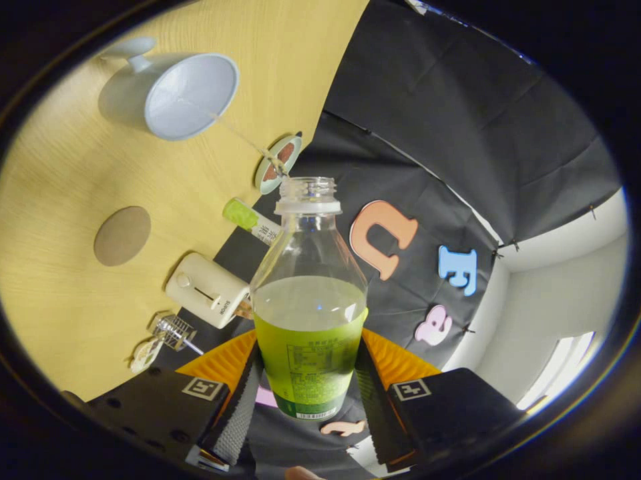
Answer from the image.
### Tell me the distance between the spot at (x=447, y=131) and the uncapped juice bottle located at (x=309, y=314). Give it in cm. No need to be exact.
100 centimetres.

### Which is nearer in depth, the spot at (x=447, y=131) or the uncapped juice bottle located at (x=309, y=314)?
The uncapped juice bottle located at (x=309, y=314).

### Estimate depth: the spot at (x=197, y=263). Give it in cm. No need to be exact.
43 centimetres.

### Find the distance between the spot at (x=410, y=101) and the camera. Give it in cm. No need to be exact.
64 centimetres.

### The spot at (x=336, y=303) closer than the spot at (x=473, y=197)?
Yes.

